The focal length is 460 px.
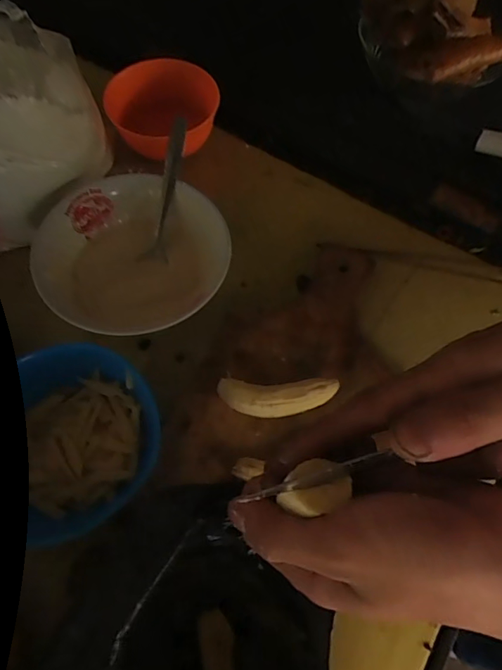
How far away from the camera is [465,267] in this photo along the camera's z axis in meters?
0.46

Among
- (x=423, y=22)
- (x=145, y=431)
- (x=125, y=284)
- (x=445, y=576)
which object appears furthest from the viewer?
(x=423, y=22)

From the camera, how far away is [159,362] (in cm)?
40.3

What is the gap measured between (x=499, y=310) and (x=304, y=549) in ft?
1.14

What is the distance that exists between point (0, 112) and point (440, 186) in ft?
1.30

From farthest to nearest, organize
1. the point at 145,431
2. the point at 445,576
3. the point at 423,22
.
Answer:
1. the point at 423,22
2. the point at 145,431
3. the point at 445,576

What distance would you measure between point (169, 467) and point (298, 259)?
232mm

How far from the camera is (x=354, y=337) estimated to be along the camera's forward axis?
1.321 feet

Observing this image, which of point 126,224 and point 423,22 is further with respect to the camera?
point 423,22

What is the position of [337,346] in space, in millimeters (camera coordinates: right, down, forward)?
(74, 10, 396)

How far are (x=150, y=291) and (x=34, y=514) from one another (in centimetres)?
19.4

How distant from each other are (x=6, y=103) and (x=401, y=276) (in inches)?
14.23

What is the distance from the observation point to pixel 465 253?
46.6 cm

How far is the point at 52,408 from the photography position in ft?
1.19

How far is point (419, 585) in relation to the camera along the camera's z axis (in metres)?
0.16

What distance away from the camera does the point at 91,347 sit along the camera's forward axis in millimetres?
343

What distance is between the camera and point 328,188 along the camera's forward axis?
1.650 ft

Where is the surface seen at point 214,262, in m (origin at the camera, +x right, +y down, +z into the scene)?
(-0.030, -0.060, 0.388)

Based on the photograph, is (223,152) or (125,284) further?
(223,152)

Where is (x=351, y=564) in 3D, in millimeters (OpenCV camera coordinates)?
(36, 83, 167)

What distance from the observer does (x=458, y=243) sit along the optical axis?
468 mm

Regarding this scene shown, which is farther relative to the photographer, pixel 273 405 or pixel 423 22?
pixel 423 22

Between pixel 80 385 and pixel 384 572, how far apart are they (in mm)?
277
